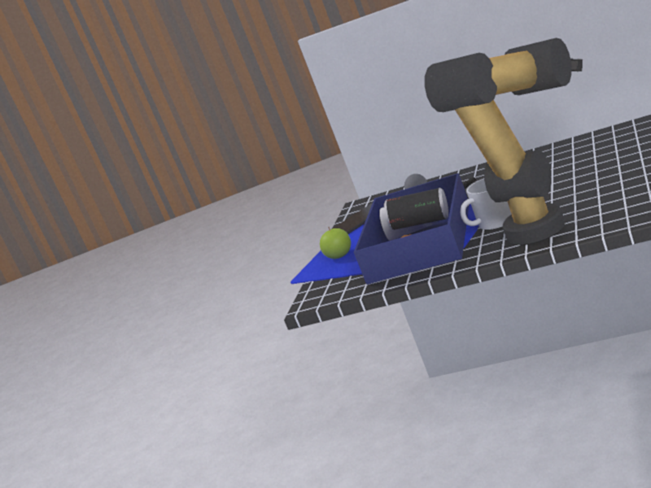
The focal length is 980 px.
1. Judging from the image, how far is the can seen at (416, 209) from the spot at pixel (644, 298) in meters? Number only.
0.95
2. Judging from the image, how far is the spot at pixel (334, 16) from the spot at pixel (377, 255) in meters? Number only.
3.75
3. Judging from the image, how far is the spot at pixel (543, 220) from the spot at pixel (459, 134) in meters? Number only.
0.76
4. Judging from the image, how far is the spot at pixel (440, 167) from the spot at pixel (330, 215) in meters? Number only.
2.09
